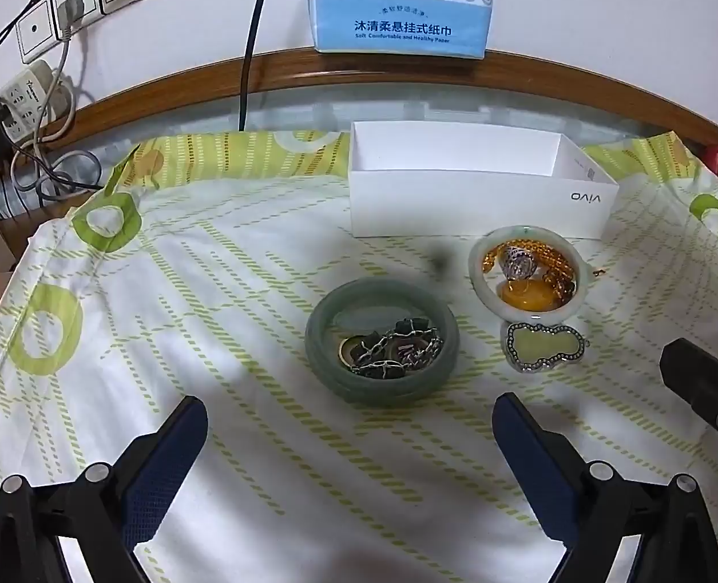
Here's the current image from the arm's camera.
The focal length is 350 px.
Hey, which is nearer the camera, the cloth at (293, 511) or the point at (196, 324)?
the cloth at (293, 511)
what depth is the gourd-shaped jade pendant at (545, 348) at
around 15.1 cm
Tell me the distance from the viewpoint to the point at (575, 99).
around 28.1 cm
